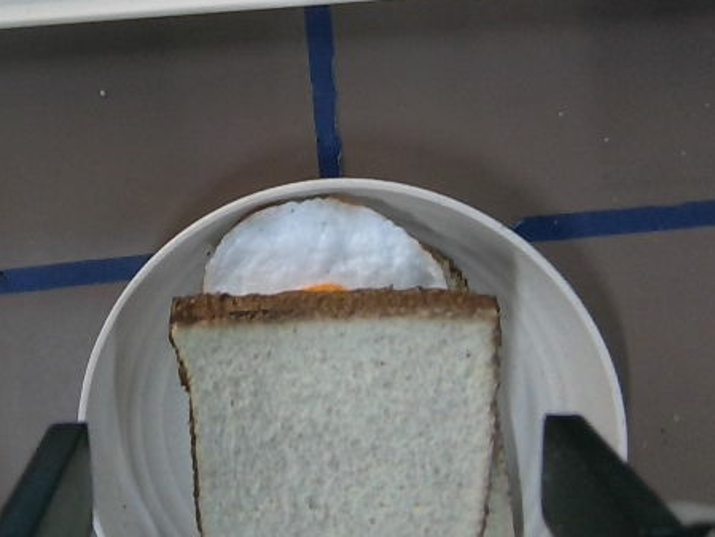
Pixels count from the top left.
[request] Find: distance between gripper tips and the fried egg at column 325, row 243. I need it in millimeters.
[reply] 110 millimeters
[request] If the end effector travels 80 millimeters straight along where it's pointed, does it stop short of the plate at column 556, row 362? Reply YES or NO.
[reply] YES
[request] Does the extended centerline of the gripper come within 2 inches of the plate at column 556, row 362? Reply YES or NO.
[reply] NO
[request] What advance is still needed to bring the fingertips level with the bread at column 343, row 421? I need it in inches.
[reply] 3.4 inches
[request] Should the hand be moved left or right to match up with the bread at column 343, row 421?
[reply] right
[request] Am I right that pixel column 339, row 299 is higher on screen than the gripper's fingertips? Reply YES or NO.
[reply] YES
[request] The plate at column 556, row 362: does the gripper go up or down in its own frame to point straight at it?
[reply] down
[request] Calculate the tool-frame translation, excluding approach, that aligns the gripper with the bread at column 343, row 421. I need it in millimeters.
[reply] right 17 millimeters; down 38 millimeters
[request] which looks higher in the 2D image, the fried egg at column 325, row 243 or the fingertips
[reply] the fried egg at column 325, row 243
